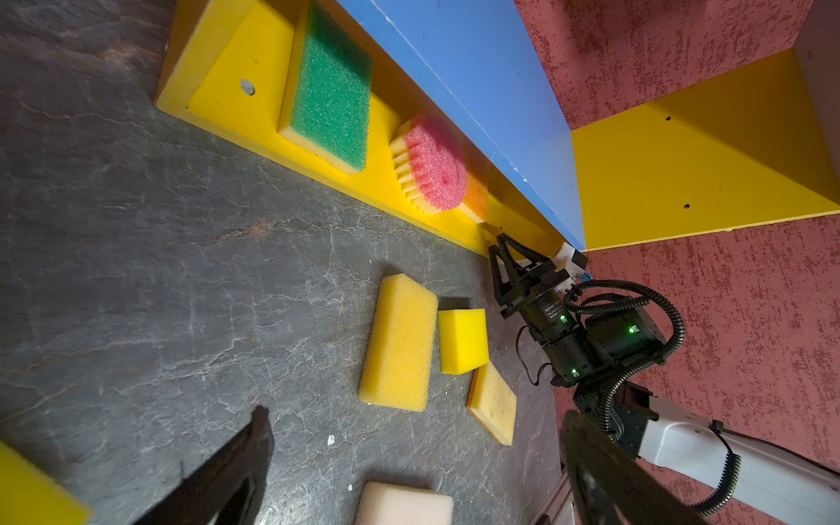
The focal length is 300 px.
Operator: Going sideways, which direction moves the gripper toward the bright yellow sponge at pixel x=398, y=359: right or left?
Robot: left
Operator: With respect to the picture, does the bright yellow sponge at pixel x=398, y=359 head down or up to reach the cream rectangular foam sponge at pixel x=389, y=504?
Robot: down
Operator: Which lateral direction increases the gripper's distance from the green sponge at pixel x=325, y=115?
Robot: right
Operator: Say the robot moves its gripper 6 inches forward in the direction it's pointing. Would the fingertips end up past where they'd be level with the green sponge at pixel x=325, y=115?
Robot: no
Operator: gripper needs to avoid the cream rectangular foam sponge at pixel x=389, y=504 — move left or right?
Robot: right
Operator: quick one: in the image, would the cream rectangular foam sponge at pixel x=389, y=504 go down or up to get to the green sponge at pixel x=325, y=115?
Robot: up
